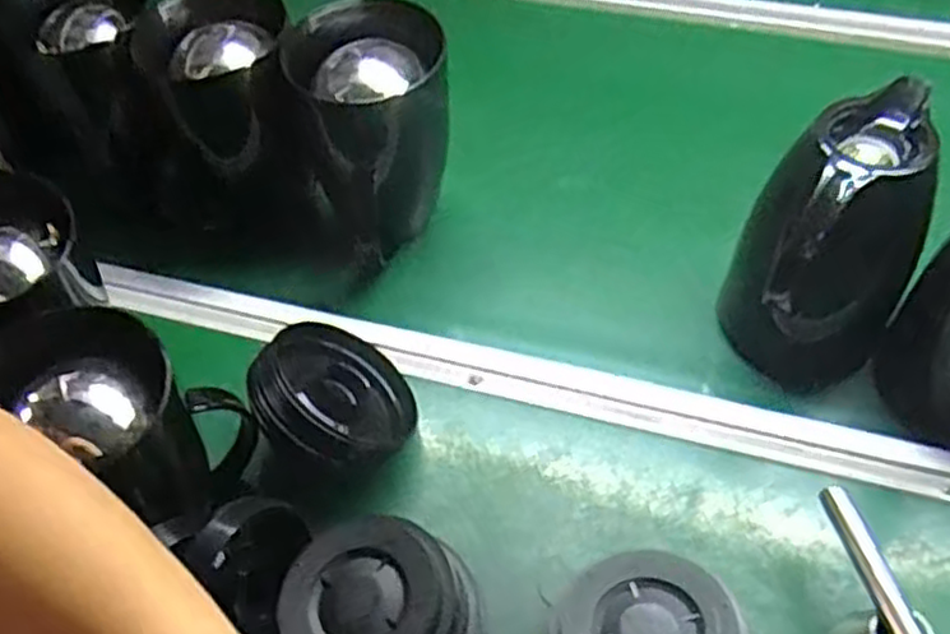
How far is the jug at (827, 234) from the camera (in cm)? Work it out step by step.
Endpoints: (909, 76), (769, 378)
Actual size ~ 25.1 cm
Size in pixels = sqrt((909 - 769)**2 + (378 - 76)**2) = 333 px
Focal length ~ 890 px
Distance = focal length * actual size / size in pixels = 890 * 25.1 / 333 = 67.1 cm
